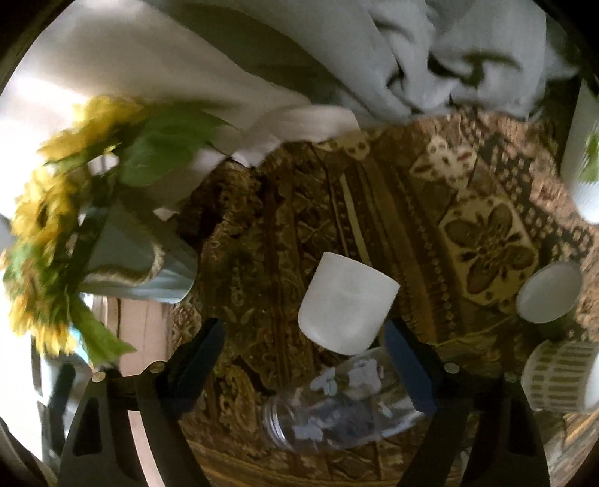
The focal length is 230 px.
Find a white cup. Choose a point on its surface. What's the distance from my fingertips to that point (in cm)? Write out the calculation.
Where the fingertips would meet: at (304, 320), depth ≈ 12.9 cm
White cup: at (348, 300), depth ≈ 15.5 cm
Ahead = object depth - fingertip depth = 15.5 - 12.9 = 2.6 cm
Right of the fingertips ≈ 3.0 cm
Down from the fingertips ≈ -0.7 cm
Total distance = √(ahead² + right² + down²) = √(2.6² + 3.0² + (-0.7)²) = 4.0 cm
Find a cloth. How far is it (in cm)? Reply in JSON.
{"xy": [423, 202], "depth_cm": 21.6}
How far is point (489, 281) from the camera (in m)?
0.163
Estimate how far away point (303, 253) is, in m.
0.249
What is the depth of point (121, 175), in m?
0.142
